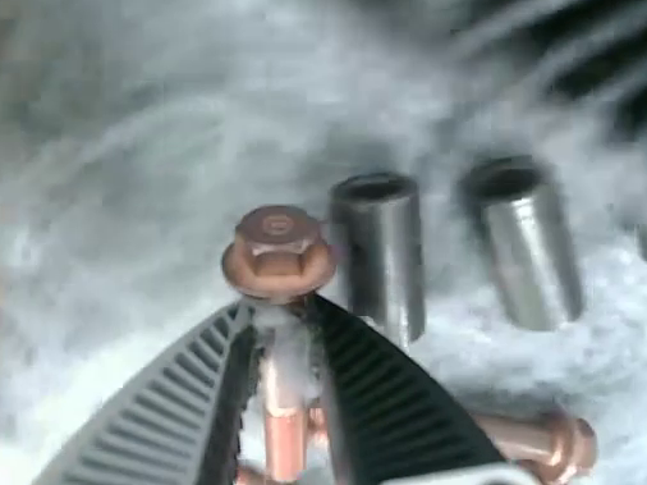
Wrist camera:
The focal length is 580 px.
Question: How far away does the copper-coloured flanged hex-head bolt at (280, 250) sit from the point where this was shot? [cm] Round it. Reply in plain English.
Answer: The copper-coloured flanged hex-head bolt at (280, 250) is at a depth of 11 cm.

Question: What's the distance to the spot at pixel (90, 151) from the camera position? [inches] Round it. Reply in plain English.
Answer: In this image, the depth of the spot at pixel (90, 151) is roughly 5 in.

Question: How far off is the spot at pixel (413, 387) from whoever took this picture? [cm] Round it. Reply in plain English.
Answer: The camera is separated from the spot at pixel (413, 387) by 10 cm.

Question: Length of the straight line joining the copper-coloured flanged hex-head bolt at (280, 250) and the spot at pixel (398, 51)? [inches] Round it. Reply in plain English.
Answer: The distance from the copper-coloured flanged hex-head bolt at (280, 250) to the spot at pixel (398, 51) is 2 in.

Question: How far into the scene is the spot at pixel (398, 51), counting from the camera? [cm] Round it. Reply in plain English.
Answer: The range from the camera to the spot at pixel (398, 51) is 11 cm.

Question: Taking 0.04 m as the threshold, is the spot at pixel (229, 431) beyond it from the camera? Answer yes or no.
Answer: Yes.

